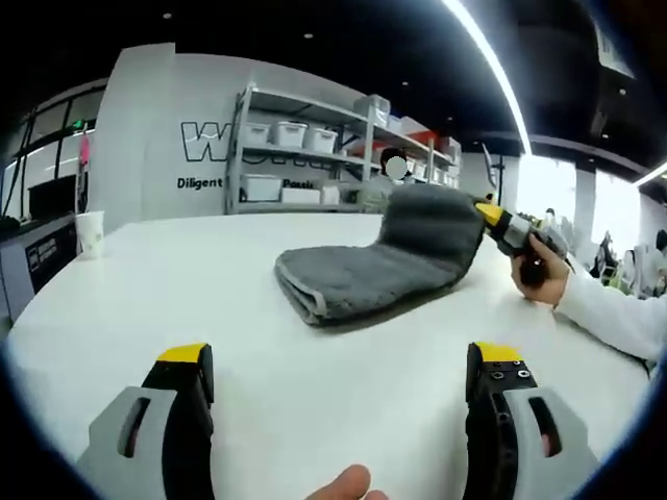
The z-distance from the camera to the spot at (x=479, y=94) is 89.4 in.
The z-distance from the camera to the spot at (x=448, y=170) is 175.1 in.
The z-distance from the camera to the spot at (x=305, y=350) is 5.9 in.
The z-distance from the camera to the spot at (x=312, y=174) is 111.1 in.
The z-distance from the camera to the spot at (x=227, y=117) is 76.3 in.
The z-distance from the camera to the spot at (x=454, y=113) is 125.5 in.
